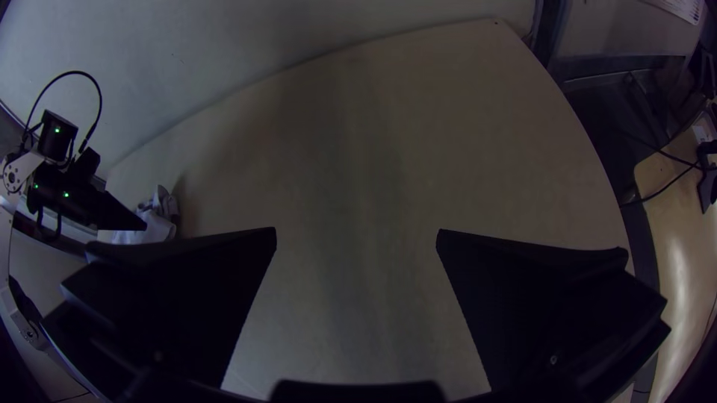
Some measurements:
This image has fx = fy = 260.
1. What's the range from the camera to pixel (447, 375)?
Depth: 19.4cm.
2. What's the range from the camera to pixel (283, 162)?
Depth: 36.0cm.
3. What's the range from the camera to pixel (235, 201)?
Depth: 35.6cm.
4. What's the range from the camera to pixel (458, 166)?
Depth: 29.1cm.
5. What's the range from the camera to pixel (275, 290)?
Depth: 28.3cm.
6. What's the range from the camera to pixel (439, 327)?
Depth: 22.3cm.
